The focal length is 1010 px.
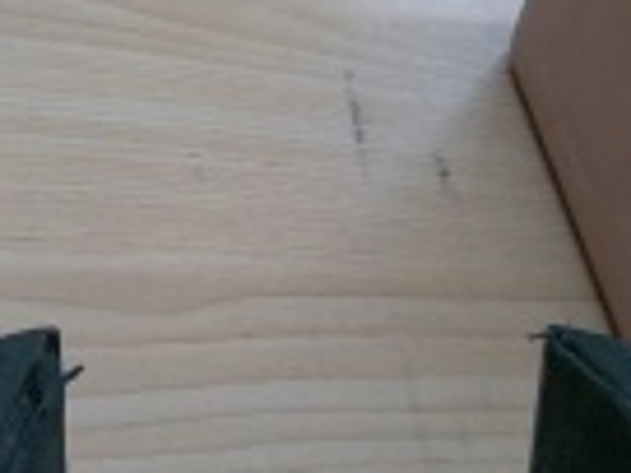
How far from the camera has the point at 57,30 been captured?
27.4 centimetres

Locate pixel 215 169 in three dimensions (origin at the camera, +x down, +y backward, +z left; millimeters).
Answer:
(-16, -248, 25)

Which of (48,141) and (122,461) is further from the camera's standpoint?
(48,141)

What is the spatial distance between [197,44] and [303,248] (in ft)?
0.257

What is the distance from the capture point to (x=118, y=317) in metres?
0.209

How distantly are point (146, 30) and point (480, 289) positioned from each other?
11.7cm

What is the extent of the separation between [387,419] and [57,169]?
0.097m

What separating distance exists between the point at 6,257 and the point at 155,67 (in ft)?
0.260

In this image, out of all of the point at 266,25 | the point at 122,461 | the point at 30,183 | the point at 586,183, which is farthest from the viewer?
the point at 266,25

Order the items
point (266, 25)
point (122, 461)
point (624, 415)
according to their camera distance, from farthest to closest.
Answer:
point (266, 25) → point (122, 461) → point (624, 415)

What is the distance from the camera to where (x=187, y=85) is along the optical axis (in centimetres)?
26.9

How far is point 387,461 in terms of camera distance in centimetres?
20.0

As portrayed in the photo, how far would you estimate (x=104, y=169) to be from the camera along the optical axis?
0.786 feet

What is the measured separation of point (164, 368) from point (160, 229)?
0.040 m

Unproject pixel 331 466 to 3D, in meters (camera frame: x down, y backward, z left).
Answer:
(0.045, -0.195, -0.003)

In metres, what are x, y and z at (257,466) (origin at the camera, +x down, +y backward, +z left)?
(0.044, -0.191, 0.011)

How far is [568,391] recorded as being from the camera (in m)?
0.097

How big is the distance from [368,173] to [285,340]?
2.41 inches

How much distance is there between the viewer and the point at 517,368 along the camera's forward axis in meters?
0.225

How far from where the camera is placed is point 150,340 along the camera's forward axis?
0.207 metres

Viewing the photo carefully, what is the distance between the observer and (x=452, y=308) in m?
0.233

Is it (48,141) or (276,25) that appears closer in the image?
(48,141)

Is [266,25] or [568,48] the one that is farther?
[266,25]
